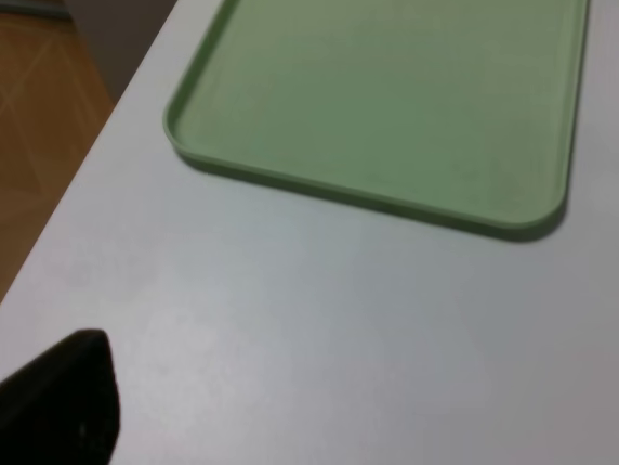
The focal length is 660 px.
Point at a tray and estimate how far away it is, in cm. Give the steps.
Pixel: (397, 79)
Opposite edges: (197, 52), (576, 94)
Size in the image = √((576 − 197)² + (94 − 52)²) = 381 px
True size ≈ 27.2 cm
Distance = focal length × true size / size in the image = 660 × 27.2 / 381 = 47.1 cm
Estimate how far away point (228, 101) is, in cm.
46.5
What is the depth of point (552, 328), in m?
0.38
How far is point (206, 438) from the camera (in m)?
0.34
